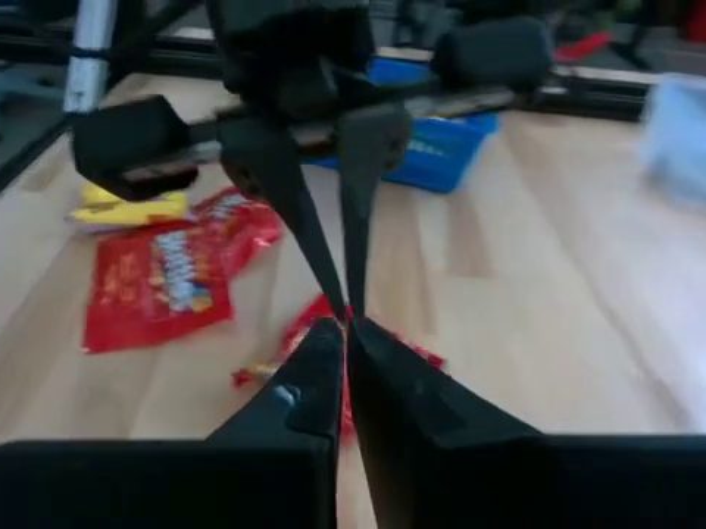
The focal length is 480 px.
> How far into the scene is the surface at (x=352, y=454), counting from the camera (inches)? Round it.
8 inches.
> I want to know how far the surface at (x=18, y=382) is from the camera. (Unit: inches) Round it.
7 inches.
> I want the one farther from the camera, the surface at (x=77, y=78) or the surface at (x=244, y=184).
The surface at (x=77, y=78).
